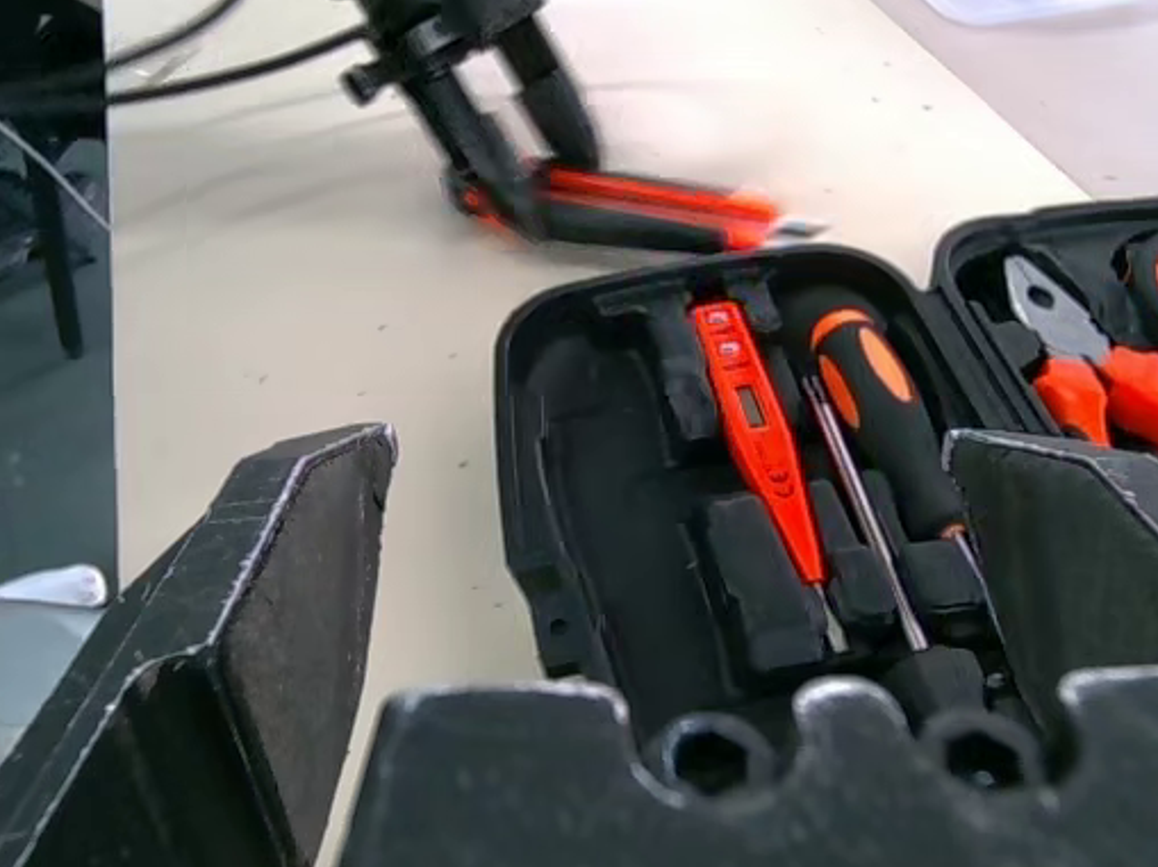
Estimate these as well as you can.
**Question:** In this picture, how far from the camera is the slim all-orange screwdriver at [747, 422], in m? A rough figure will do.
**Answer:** ~0.27 meters

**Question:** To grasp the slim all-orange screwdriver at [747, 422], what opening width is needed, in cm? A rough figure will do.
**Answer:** ~2 centimeters

